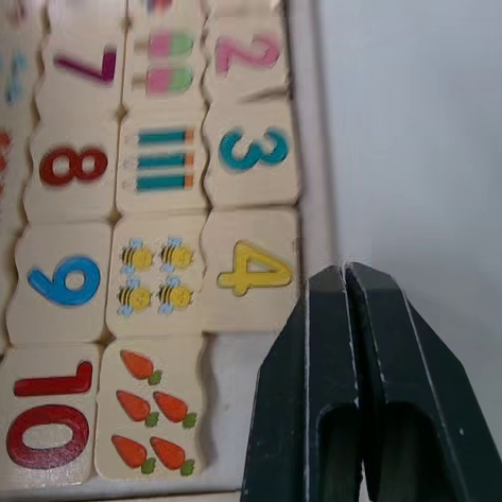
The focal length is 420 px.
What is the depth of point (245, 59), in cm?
13.7
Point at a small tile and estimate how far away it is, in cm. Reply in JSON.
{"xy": [40, 446], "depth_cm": 10.6}
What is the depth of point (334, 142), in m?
0.132
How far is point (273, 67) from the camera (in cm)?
13.6
